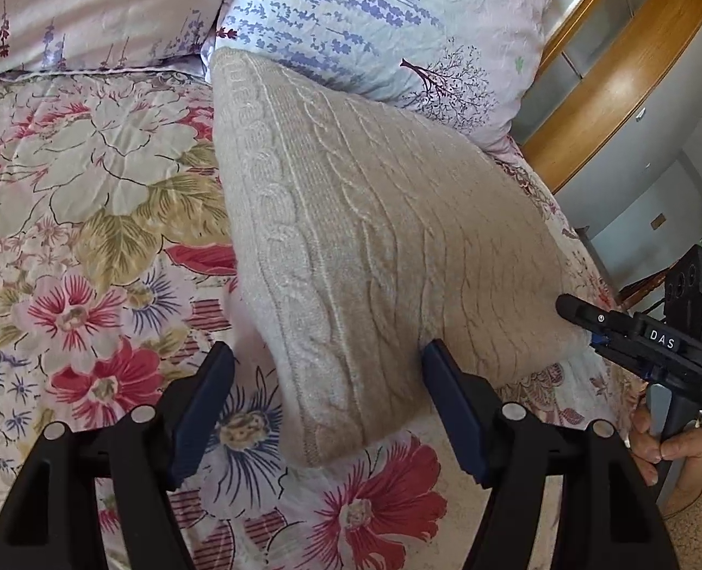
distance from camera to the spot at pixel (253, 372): 12 cm
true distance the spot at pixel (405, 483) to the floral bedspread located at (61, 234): 18 cm
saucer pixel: not in the image
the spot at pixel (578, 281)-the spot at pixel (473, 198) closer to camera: the spot at pixel (473, 198)
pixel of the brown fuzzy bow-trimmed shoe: brown fuzzy bow-trimmed shoe not visible
